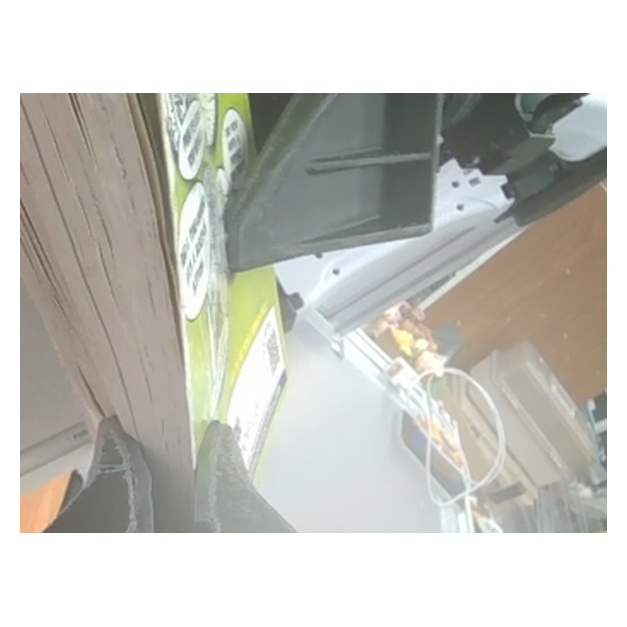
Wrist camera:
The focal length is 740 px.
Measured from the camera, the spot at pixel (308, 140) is 8 inches away.
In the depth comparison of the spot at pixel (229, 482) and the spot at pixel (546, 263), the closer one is the spot at pixel (229, 482).
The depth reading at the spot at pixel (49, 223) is 4 inches.
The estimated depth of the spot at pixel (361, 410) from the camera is 37 inches.
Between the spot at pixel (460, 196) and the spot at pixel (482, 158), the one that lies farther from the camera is the spot at pixel (460, 196).
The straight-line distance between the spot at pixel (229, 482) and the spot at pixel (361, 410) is 33 inches.
